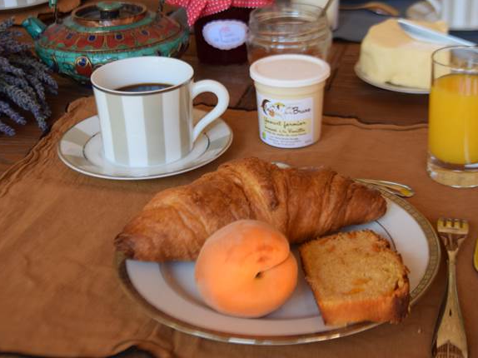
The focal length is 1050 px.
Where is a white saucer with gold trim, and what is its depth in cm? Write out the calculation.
Position in the image: (95, 164)
Edges: (58, 156), (230, 144)
Size in the image = sqrt((230 - 58)^2 + (156 - 144)^2) = 172 px
Physical size ≈ 14.0 cm
Depth = focal length * physical size / size in the image = 1050 * 14.0 / 172 = 85.5 cm
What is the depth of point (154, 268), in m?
0.691
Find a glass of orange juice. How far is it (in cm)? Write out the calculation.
Position in the image: (463, 114)
Edges: (458, 187), (468, 47)
Size in the image = sqrt((468 - 458)^2 + (187 - 47)^2) = 140 px
Physical size ≈ 10.9 cm
Depth = focal length * physical size / size in the image = 1050 * 10.9 / 140 = 81.8 cm
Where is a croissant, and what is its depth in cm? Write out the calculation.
Position in the image: (247, 200)
Edges: (117, 235), (375, 190)
Size in the image = sqrt((375 - 117)^2 + (235 - 190)^2) = 262 px
Physical size ≈ 17.9 cm
Depth = focal length * physical size / size in the image = 1050 * 17.9 / 262 = 71.7 cm
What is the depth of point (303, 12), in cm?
102.5
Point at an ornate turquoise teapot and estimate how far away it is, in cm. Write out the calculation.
Position in the image: (104, 24)
Edges: (32, 36), (177, 14)
Size in the image = sqrt((177 - 32)^2 + (36 - 14)^2) = 147 px
Physical size ≈ 13.8 cm
Depth = focal length * physical size / size in the image = 1050 * 13.8 / 147 = 98.6 cm
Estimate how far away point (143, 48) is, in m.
0.978
